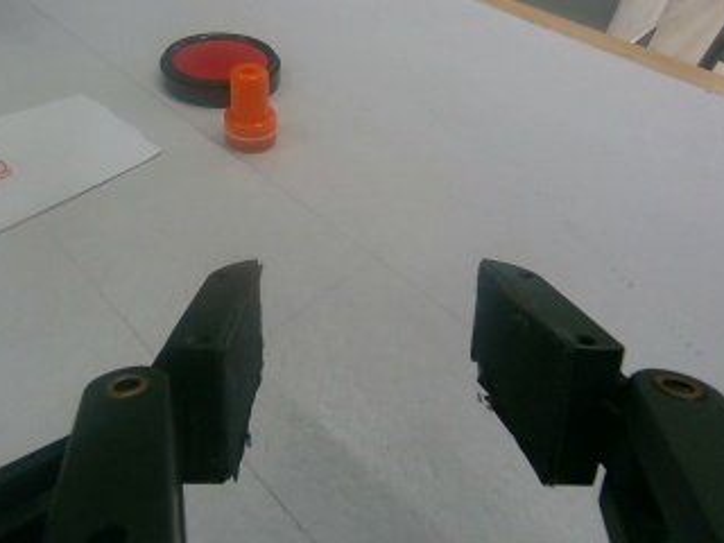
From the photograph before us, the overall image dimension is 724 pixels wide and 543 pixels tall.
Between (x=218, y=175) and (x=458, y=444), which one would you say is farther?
(x=218, y=175)

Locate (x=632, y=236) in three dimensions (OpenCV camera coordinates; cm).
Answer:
(12.4, -1.6, 23.7)

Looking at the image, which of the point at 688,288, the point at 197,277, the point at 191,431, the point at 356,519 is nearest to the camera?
the point at 191,431

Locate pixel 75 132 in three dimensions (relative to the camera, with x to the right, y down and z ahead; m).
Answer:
(-0.145, -0.070, 0.237)

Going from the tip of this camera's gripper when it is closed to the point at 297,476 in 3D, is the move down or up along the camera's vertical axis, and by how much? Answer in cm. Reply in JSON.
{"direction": "down", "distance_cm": 5.3}

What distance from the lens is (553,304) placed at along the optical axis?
0.273 feet

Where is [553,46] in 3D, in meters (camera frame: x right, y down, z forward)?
(0.144, -0.170, 0.381)

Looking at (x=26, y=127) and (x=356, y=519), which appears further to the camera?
(x=26, y=127)

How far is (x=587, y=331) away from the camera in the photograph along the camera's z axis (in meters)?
0.075

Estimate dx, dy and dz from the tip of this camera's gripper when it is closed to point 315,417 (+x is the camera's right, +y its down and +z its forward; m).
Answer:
(-0.015, 0.040, 0.042)

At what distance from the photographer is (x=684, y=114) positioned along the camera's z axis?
32.8 centimetres

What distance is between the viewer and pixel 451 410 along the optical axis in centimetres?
16.3

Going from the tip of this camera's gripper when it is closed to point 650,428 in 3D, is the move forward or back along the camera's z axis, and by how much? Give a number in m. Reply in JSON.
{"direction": "back", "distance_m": 0.050}

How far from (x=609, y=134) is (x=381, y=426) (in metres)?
0.236

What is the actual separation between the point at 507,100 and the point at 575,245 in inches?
5.02

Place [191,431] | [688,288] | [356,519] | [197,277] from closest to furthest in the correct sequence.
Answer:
[191,431] < [356,519] < [197,277] < [688,288]

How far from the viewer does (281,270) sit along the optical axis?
19.4 cm

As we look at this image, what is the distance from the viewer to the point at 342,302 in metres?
0.187

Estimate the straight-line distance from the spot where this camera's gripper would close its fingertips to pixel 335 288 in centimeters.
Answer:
7.9

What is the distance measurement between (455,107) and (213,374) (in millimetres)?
266

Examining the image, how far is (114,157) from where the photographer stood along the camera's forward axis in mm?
228

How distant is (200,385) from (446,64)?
321mm

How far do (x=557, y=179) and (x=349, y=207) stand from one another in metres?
0.112

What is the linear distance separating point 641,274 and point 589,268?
0.023 meters

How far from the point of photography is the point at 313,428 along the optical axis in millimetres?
152

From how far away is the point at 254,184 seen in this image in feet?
0.748

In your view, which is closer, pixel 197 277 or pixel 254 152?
pixel 197 277
